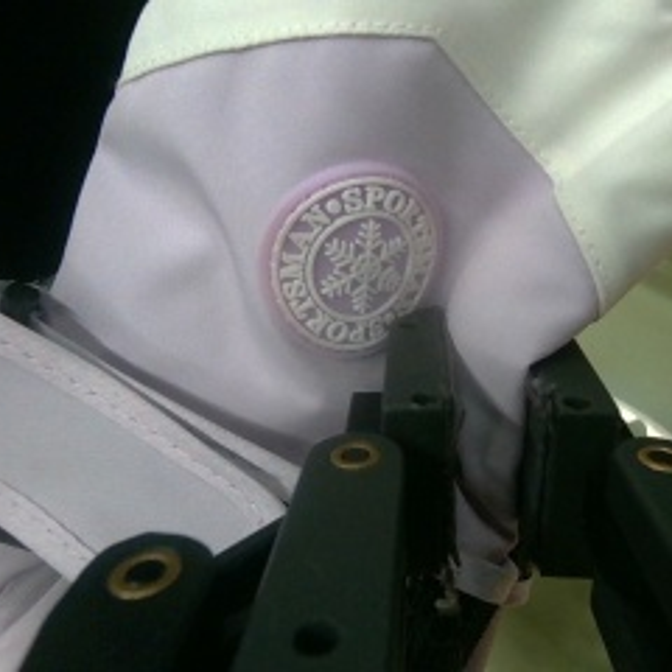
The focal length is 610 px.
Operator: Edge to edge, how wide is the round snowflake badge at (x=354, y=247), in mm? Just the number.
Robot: 25
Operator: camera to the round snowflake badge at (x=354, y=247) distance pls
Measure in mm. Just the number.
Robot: 94
